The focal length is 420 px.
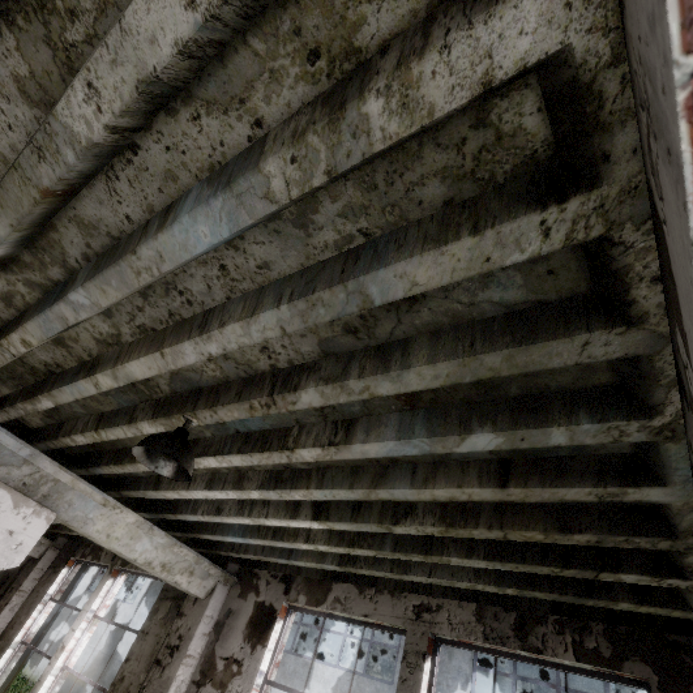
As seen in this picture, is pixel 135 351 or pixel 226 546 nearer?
pixel 135 351

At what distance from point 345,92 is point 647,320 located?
1.23m

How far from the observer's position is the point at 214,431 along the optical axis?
11.0ft

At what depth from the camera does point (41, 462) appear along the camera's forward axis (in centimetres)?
410

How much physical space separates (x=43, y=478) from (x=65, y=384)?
172 centimetres

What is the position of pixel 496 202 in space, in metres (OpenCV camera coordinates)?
(0.49, -0.46, 1.43)

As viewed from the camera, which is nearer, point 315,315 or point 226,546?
point 315,315

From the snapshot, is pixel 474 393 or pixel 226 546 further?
pixel 226 546

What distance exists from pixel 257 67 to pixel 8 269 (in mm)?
2238

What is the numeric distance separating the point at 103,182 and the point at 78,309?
2.78 ft

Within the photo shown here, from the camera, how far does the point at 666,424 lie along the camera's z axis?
1.74 metres

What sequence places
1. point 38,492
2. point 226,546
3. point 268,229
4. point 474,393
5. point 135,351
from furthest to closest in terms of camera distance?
point 226,546, point 38,492, point 135,351, point 474,393, point 268,229

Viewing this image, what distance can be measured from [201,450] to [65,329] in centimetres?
138

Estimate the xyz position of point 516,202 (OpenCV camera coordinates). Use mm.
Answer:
(531, -445, 1376)

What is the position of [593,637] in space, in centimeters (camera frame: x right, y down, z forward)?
(199, 237, 332)

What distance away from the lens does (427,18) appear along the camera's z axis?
120cm

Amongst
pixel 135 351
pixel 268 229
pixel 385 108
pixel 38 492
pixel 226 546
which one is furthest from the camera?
pixel 226 546

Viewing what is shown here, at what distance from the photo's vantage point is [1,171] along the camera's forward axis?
204 cm

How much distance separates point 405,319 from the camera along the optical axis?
77.3 inches

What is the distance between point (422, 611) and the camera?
13.5 feet

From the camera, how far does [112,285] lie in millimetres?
2138

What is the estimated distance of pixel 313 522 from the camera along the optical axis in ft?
12.1

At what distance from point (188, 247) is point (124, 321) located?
3.72 ft
